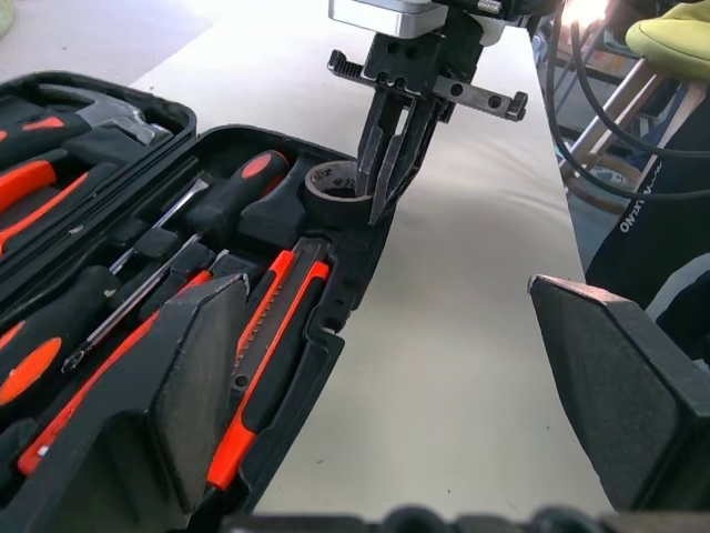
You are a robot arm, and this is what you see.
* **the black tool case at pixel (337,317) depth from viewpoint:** 20 cm
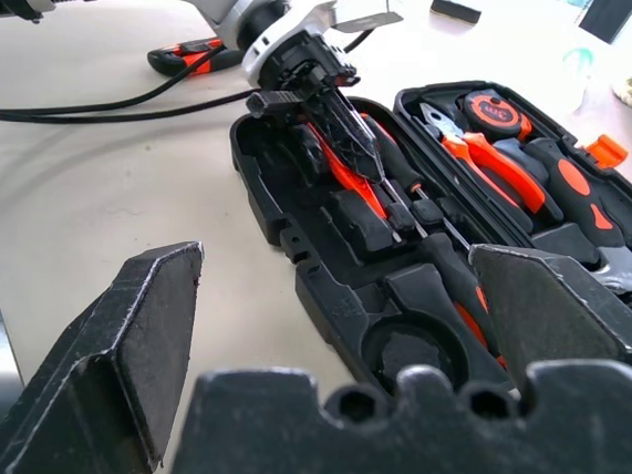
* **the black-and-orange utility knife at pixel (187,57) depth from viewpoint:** 38 cm
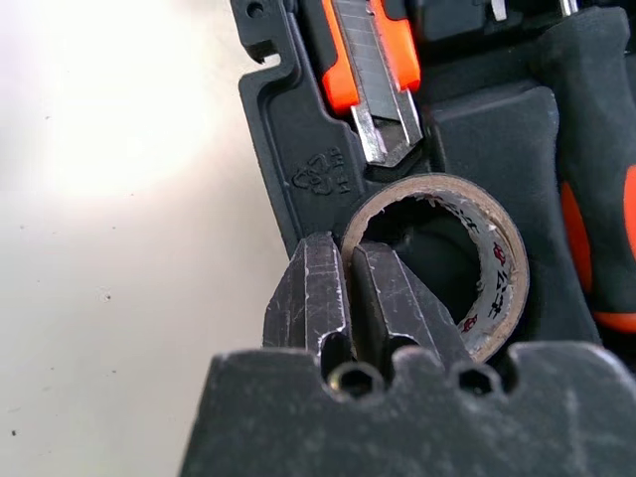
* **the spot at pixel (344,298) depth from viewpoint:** 7 cm
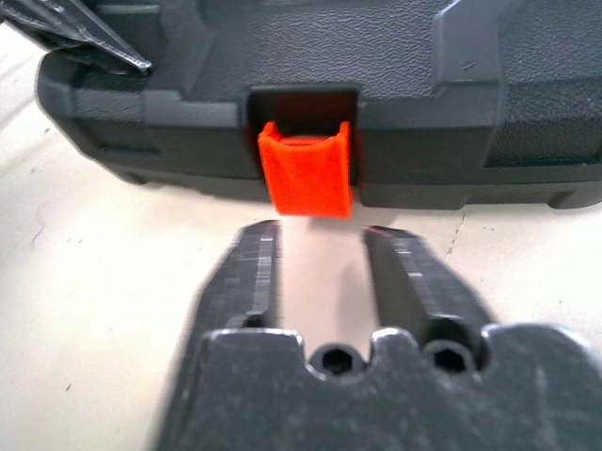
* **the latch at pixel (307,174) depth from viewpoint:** 11 cm
